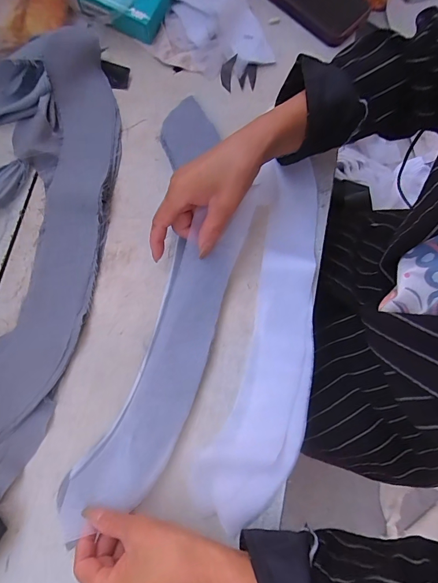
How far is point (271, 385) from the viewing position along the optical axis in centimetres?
36.3

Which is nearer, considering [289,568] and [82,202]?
[289,568]

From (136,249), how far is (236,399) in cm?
19.5

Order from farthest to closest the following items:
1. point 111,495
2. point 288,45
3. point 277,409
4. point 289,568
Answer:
1. point 288,45
2. point 277,409
3. point 111,495
4. point 289,568

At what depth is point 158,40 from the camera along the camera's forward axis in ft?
1.495

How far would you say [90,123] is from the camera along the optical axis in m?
0.424

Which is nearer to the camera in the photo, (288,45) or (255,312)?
(255,312)

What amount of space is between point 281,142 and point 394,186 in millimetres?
648

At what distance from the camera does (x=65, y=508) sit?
0.305 meters

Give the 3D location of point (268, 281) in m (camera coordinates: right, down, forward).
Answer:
(0.053, -0.010, 0.389)

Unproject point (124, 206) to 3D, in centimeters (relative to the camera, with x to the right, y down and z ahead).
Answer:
(-10.9, -9.6, 40.2)

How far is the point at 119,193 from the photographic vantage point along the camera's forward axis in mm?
404

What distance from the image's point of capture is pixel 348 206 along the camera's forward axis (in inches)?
32.75

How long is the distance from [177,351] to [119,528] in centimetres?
15.9

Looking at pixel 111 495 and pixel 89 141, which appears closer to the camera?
pixel 111 495

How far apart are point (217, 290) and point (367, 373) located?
0.206 m

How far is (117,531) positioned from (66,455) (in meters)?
0.091

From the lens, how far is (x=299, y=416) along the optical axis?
1.179ft

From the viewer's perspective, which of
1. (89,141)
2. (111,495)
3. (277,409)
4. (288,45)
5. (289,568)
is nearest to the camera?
(289,568)

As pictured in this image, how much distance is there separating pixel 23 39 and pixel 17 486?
0.492m

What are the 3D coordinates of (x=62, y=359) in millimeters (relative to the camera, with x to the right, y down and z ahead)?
(-158, 70, 342)

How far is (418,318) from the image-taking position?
274mm

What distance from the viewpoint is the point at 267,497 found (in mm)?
339
